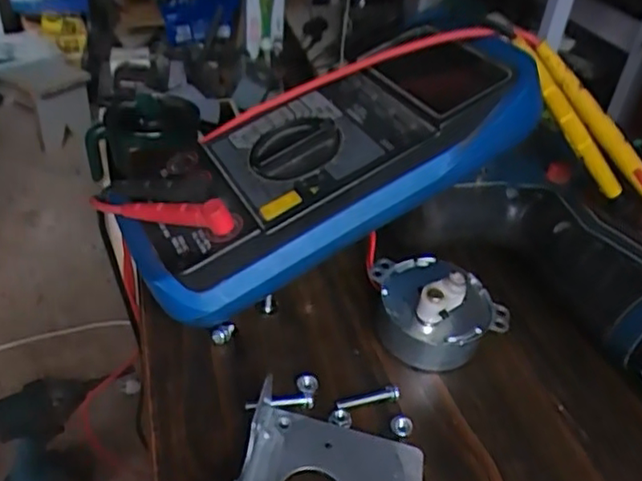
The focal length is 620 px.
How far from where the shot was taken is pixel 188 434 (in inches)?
9.17

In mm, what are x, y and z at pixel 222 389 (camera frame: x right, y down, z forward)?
(-40, 60, 251)

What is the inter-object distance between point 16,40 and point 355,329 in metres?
2.23

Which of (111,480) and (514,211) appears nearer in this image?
(514,211)

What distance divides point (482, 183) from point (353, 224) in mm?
86

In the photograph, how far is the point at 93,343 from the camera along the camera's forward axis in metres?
1.24

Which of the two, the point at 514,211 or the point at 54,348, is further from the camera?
the point at 54,348

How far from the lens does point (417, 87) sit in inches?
11.95

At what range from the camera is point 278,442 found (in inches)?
9.06

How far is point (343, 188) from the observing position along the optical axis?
10.28 inches

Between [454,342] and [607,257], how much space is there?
8.2 centimetres

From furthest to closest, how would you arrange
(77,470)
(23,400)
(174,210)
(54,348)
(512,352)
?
(54,348) > (77,470) > (23,400) > (512,352) > (174,210)

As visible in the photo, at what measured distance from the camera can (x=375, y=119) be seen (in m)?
0.28

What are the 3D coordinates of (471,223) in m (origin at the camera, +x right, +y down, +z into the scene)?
(0.076, -0.009, 0.313)

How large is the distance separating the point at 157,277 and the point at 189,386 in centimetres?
4.6

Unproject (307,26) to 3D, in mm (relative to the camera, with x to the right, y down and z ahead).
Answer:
(-36, -577, 1668)

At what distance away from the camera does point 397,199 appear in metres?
0.26

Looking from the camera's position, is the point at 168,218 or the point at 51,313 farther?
the point at 51,313

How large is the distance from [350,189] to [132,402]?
100.6cm

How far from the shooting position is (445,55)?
11.55 inches

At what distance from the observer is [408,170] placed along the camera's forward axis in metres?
0.27

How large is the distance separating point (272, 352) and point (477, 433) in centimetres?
9.1

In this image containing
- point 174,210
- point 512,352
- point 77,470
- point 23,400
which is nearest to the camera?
point 174,210
